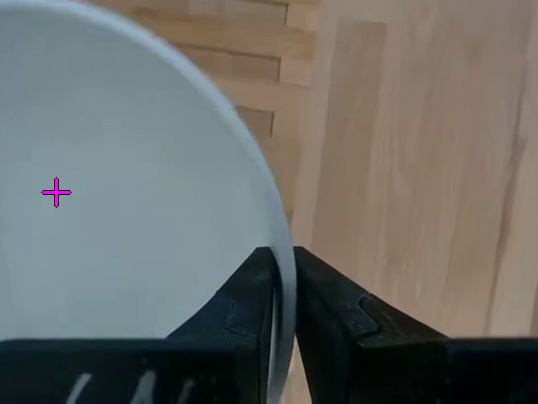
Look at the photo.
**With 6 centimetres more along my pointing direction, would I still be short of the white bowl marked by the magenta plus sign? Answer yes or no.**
No

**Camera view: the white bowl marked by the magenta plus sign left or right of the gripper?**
Left

